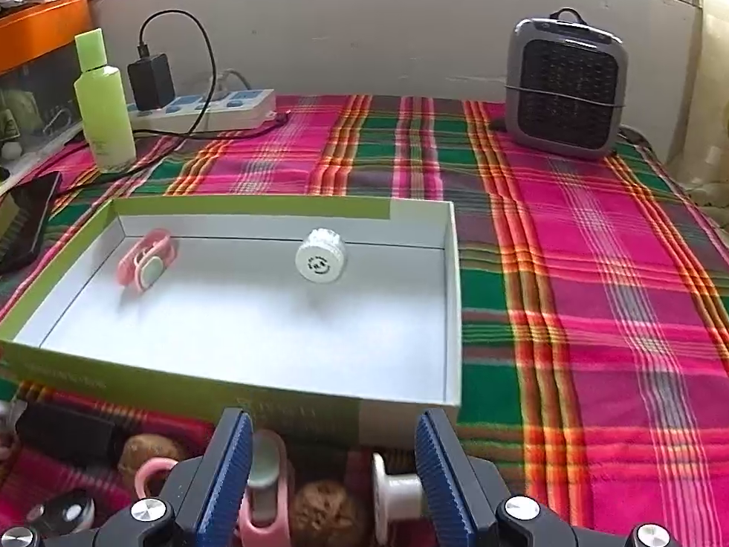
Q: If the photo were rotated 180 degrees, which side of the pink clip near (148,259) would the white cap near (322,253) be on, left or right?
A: left
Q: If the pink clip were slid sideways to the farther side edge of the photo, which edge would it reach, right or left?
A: right
